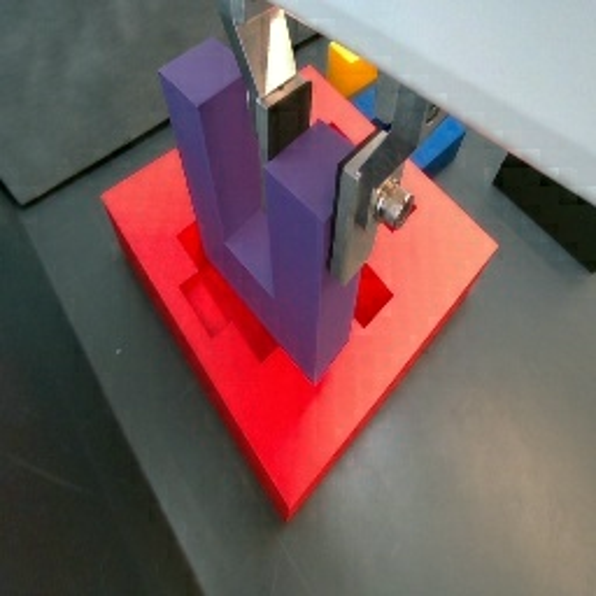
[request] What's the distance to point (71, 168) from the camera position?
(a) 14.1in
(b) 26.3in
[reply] (a) 14.1in
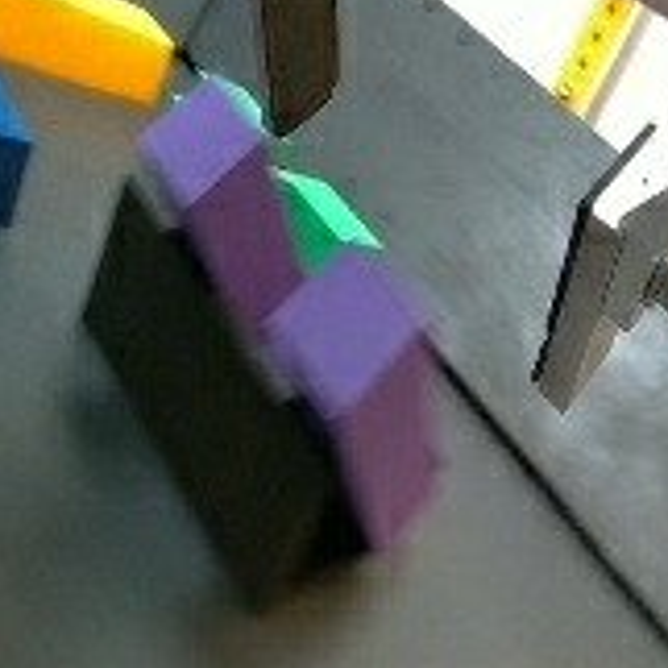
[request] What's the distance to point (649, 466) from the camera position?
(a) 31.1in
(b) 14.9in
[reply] (b) 14.9in
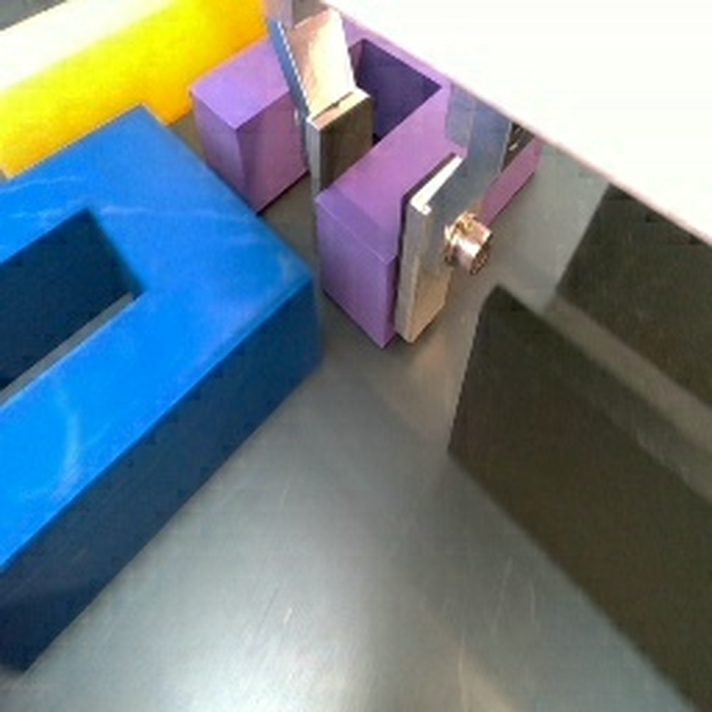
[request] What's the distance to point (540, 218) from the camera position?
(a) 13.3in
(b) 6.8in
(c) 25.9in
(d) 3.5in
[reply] (b) 6.8in
